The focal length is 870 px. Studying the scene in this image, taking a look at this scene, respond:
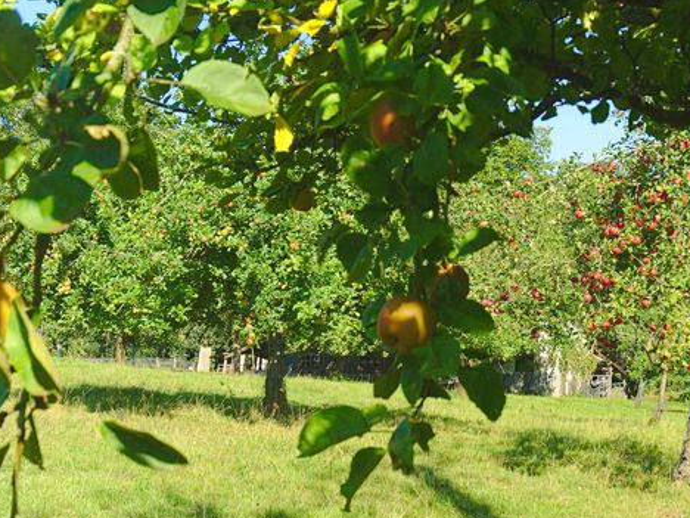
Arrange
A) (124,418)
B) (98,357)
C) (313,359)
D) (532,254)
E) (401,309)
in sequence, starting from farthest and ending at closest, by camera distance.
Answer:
(98,357), (313,359), (532,254), (124,418), (401,309)

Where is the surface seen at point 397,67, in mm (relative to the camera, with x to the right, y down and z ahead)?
(71, -260, 1174)

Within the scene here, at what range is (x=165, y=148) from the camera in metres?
15.0

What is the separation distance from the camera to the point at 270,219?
43.1 ft

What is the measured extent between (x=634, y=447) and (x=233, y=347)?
24.4 m

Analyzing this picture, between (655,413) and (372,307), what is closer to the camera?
(372,307)

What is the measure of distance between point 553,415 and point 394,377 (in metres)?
19.5

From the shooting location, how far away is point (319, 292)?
13.1 meters

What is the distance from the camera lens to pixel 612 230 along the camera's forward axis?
35.6 feet

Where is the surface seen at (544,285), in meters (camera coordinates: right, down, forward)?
(3.30, 0.44, 14.24)

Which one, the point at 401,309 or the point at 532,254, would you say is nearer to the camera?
the point at 401,309

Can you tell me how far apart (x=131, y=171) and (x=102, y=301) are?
500 inches

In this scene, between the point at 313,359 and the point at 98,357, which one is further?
the point at 98,357

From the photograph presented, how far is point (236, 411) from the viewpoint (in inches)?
582

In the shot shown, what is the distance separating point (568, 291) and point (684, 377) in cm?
882

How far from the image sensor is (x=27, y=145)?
102cm

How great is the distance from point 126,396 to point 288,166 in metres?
15.0

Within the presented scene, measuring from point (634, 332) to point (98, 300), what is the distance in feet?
30.1

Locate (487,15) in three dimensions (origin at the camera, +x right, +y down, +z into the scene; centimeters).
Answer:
(22, -37, 131)

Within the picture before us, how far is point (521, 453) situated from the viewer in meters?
11.9

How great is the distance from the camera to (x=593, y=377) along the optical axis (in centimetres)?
4008

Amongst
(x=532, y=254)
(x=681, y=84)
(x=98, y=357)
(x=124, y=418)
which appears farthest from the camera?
(x=98, y=357)

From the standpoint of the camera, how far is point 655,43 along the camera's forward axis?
3.05 meters
